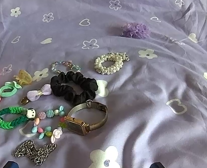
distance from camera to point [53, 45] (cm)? 41.1cm or so.
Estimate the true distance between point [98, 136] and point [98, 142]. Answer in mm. They're about 13mm apart.
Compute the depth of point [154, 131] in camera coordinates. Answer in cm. Maybe 19.2cm.
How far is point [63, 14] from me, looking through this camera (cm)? Around 52.0cm.
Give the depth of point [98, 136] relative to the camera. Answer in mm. It's roughly 193mm from the lens.
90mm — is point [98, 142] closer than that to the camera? no
